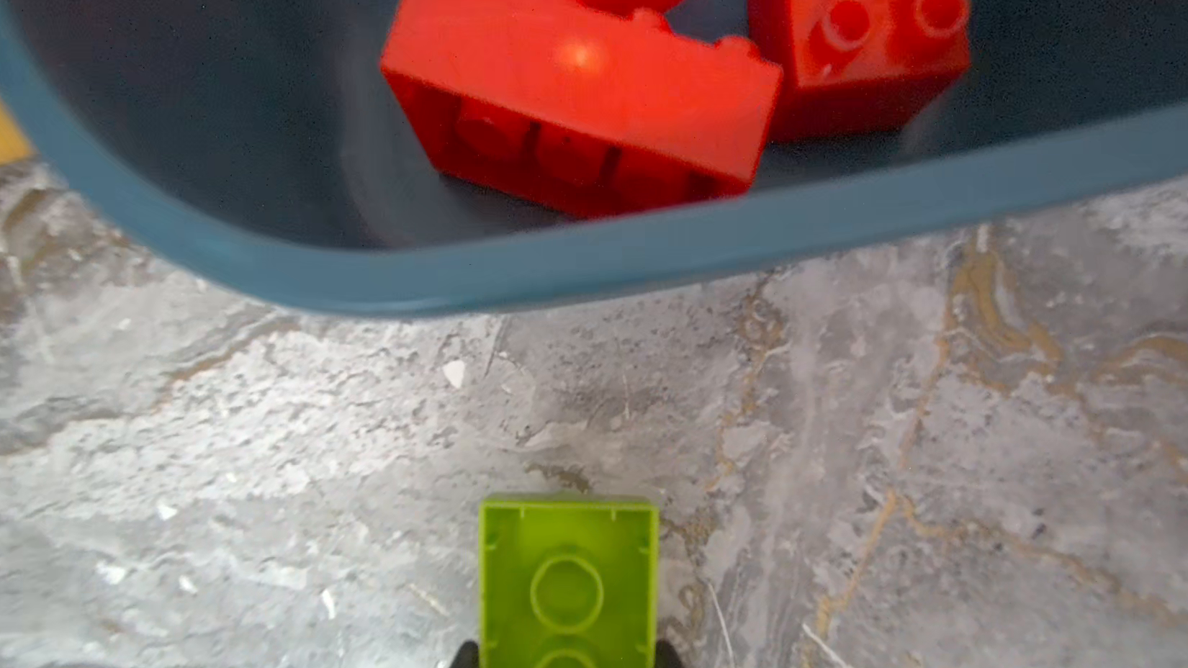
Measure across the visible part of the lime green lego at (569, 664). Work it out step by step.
Real span ≈ 3.0 cm
Edge pixels: (480, 664), (653, 665)
Span in the image = √((653 − 480)² + (665 − 664)²) = 173 px
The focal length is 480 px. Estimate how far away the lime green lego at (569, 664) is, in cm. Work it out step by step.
Distance = focal length × real span / span in the image = 480 × 3.0 / 173 = 8.3 cm
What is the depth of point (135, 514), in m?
0.116
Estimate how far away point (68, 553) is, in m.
0.117
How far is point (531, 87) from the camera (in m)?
0.078
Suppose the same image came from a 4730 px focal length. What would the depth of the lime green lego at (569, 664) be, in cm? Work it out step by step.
Distance = focal length × real span / span in the image = 4730 × 3.0 / 173 = 82.0 cm
